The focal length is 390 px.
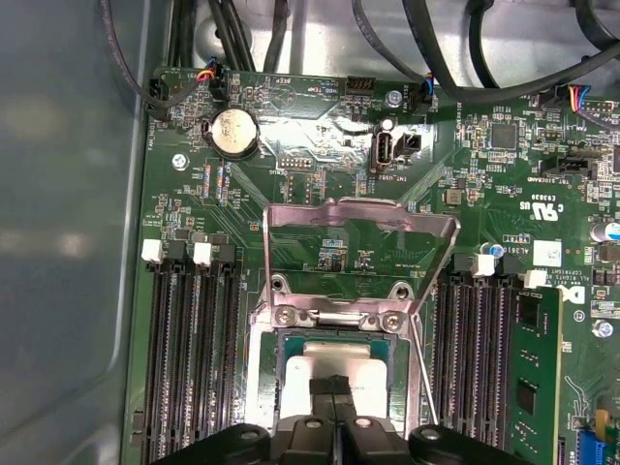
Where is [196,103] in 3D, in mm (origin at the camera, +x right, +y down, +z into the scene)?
(-51, -61, 174)

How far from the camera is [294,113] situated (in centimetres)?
17.5

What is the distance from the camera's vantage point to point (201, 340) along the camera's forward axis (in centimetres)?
16.7

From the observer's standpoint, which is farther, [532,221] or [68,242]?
[532,221]

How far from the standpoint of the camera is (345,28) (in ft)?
0.626

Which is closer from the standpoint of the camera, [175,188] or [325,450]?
[325,450]

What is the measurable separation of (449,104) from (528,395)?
129mm

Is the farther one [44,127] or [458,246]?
[458,246]

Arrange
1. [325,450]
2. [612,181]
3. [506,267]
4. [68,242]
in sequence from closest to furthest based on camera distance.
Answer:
[325,450], [68,242], [506,267], [612,181]

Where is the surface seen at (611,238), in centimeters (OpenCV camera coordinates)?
(13.5, 0.1, 16.8)

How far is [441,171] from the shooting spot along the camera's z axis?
175 mm

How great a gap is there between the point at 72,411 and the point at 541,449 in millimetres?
171

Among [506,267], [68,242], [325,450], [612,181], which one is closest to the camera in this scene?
[325,450]

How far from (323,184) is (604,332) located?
144mm

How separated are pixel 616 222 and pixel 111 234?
8.74 inches

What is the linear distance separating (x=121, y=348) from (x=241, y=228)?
0.072 meters

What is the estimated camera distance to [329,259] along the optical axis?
17.2 cm

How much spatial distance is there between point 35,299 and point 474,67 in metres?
0.204

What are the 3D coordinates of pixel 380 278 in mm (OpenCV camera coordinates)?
(32, 19, 172)

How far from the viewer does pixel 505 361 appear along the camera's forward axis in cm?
16.6

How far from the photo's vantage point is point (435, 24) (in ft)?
0.629

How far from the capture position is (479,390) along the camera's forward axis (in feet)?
0.547

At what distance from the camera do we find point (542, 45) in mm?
192
